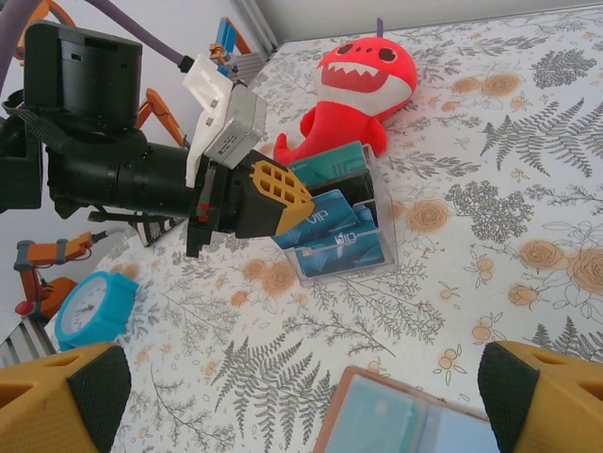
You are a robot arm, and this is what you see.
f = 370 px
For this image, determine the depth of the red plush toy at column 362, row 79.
around 432mm

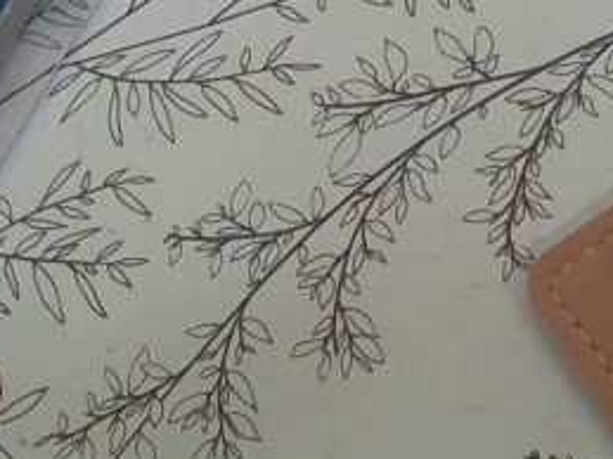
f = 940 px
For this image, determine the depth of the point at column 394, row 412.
around 114mm

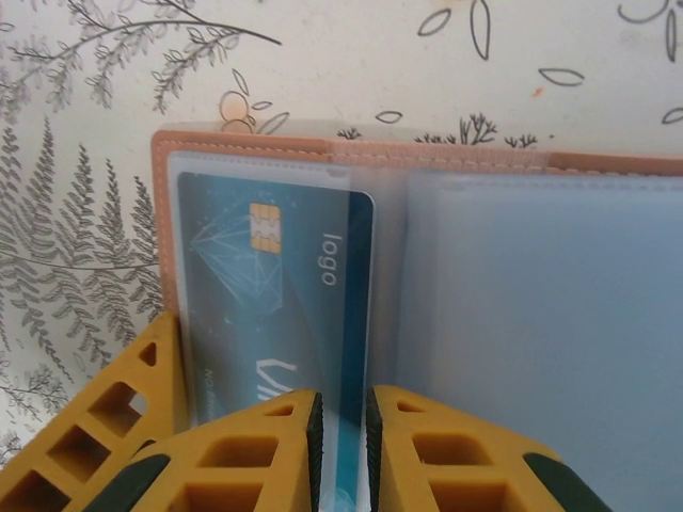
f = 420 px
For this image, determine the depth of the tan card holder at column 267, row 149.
around 103mm

